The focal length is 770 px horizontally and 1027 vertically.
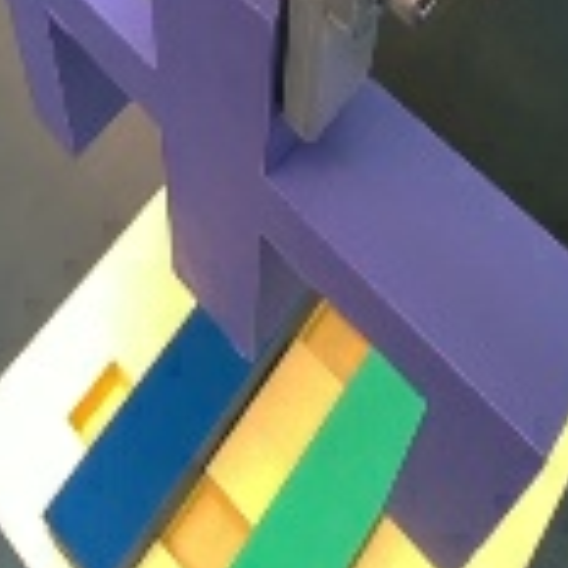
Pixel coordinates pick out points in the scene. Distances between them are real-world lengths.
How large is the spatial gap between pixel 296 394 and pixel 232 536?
6.1 centimetres

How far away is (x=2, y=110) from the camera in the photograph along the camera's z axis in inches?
19.36

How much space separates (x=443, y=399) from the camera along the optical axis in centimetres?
15.2

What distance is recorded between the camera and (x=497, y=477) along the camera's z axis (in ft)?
0.51

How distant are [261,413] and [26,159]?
0.21 meters

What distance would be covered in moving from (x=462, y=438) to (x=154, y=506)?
0.682 ft

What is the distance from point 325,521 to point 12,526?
14.3 cm

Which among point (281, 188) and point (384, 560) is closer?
point (281, 188)

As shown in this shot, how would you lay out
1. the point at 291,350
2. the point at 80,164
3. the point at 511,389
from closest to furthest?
the point at 511,389 < the point at 291,350 < the point at 80,164

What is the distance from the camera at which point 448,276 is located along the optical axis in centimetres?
15.0

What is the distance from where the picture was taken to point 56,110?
8.95 inches

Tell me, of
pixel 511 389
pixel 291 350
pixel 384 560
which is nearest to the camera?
pixel 511 389

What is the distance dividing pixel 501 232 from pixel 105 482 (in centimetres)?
23.1

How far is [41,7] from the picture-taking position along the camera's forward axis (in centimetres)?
19.1

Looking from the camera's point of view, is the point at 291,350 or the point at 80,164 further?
the point at 80,164

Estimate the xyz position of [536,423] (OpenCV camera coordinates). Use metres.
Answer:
(0.044, 0.018, 0.141)

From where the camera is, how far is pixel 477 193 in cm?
15.7

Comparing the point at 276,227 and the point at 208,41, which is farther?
the point at 276,227

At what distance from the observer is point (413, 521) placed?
0.647ft

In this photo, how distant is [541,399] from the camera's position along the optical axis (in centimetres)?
14.3

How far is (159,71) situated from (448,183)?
0.209ft

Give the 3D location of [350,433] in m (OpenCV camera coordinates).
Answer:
(0.029, 0.050, 0.357)

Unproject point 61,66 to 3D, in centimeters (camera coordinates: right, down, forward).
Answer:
(-6.3, -4.6, 20.8)
